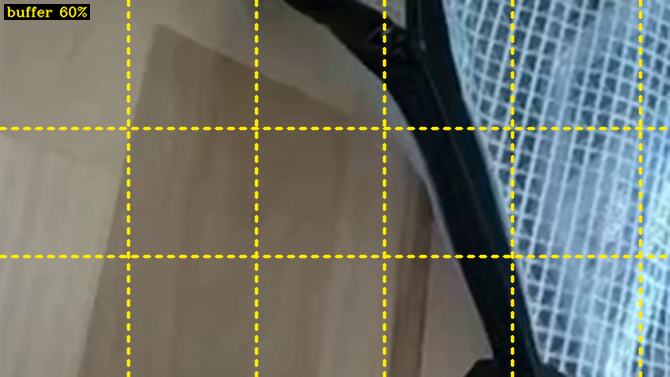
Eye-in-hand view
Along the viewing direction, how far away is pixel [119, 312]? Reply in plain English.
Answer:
Approximately 12.7 centimetres.
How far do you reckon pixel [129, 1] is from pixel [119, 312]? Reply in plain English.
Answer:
Somewhere around 5.3 centimetres.
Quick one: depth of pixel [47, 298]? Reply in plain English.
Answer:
About 12.2 centimetres.
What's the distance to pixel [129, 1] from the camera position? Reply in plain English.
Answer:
Maybe 14.1 centimetres.
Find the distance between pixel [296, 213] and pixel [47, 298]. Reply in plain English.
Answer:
4.7 centimetres
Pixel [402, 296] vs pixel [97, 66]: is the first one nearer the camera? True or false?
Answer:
False
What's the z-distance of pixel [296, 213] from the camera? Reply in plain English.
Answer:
I'd say 15.1 centimetres.
